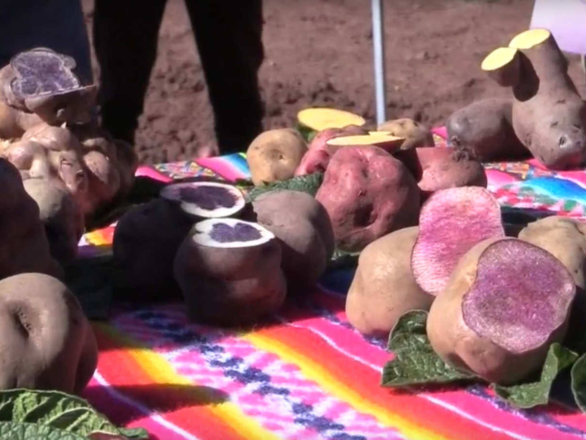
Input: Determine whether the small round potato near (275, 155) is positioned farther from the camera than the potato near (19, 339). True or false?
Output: true
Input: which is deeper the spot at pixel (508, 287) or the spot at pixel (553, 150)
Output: spot at pixel (553, 150)
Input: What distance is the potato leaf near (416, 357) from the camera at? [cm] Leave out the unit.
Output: 93.7
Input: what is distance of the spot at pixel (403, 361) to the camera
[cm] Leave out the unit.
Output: 93.3
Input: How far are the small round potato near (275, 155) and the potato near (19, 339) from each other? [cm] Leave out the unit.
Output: 47.6
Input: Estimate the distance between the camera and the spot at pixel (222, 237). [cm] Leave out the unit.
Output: 101.6
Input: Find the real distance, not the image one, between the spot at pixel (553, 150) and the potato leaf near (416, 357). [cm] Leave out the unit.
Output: 46.4
